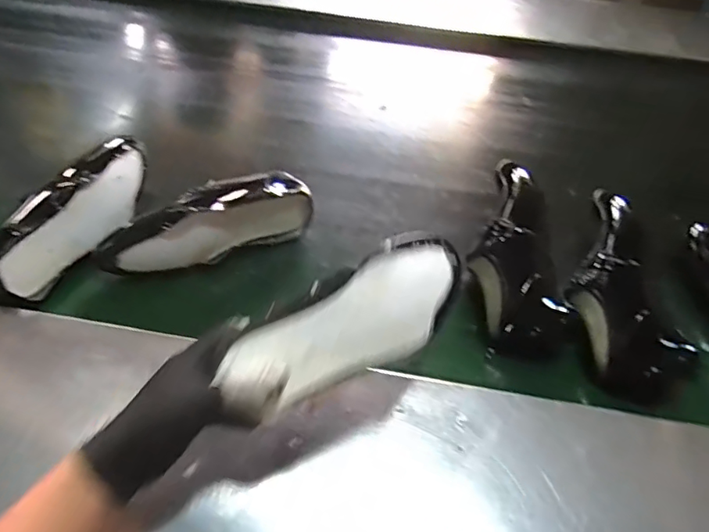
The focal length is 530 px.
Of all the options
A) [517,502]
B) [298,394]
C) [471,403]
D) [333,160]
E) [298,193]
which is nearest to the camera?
[298,394]

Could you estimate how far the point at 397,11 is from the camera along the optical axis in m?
1.178

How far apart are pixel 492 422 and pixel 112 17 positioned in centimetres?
134.6

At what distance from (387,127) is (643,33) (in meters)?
0.684

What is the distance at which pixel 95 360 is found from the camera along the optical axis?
1.772 ft

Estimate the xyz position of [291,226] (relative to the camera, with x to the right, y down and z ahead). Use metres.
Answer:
(-0.082, -0.052, 0.685)

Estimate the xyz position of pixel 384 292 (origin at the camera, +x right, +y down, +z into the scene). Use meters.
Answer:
(0.025, 0.023, 0.451)

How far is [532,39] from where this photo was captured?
43.75 inches

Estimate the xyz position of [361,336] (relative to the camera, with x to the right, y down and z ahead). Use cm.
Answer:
(0.5, 5.8, 43.8)

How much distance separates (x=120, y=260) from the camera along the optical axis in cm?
59.4

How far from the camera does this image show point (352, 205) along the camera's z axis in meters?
0.746

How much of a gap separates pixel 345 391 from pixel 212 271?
9.56 inches

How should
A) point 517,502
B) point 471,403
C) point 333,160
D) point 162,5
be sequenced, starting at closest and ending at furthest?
point 517,502
point 471,403
point 333,160
point 162,5

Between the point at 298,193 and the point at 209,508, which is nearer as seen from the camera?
the point at 209,508

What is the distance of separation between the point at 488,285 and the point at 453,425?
180 millimetres

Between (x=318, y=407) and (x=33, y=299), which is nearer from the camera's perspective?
(x=318, y=407)

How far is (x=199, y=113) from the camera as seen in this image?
1602 millimetres

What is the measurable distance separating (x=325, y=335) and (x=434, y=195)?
1.337 feet

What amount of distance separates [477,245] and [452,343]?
0.428 ft

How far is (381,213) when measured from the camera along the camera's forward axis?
745mm

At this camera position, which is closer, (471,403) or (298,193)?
(471,403)

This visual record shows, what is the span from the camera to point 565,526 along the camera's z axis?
0.490 metres

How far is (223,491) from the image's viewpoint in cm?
46.6
